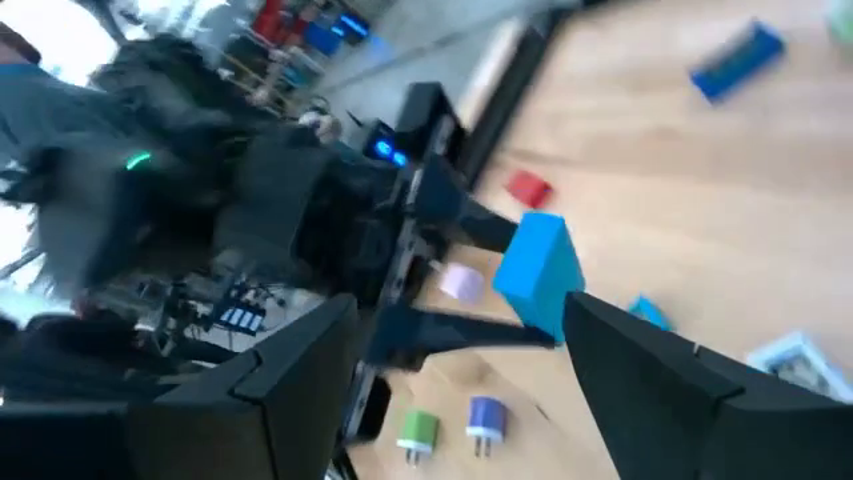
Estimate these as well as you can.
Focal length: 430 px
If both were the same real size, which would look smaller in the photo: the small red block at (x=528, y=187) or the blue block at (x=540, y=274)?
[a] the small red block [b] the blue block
a
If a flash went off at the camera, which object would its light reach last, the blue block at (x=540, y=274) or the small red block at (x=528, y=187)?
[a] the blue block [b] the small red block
b
